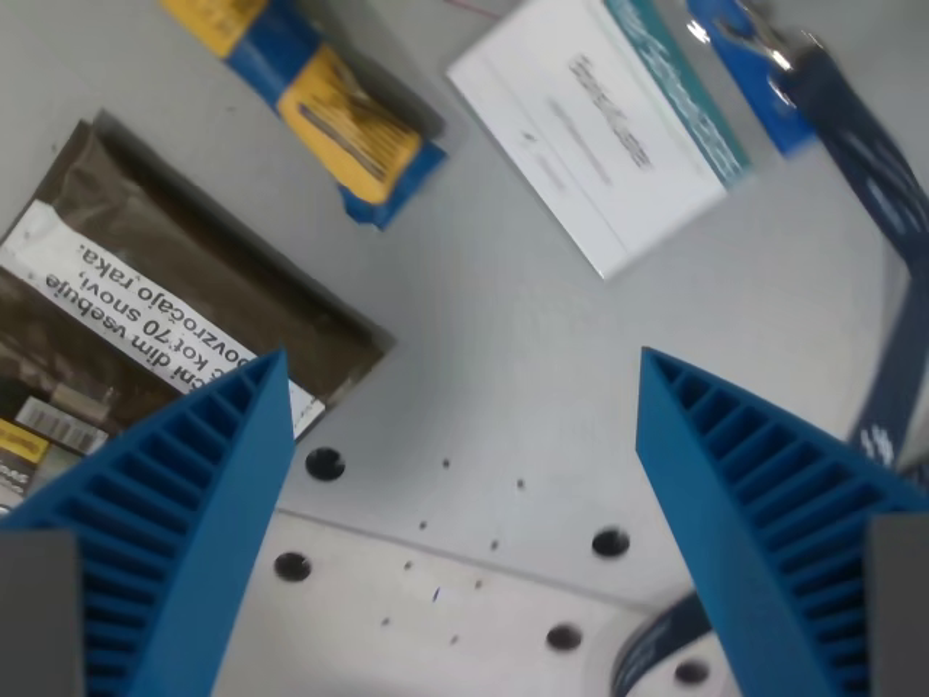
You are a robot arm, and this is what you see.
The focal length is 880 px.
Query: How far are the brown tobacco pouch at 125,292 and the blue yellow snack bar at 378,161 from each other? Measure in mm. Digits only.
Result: 124
